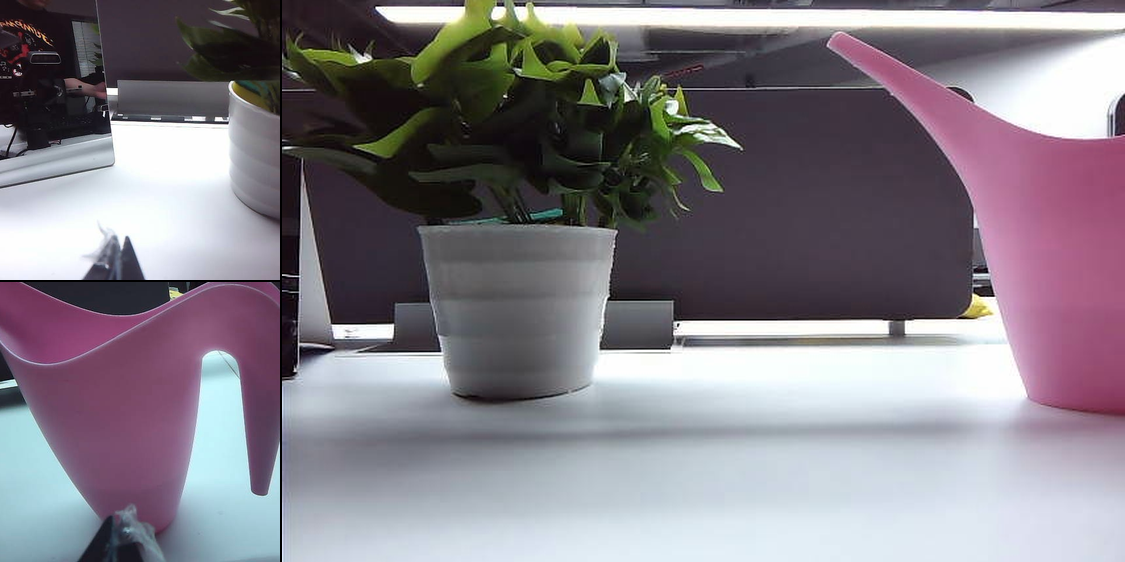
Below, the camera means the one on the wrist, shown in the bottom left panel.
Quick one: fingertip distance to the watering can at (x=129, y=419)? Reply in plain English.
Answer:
About 0.095 m.
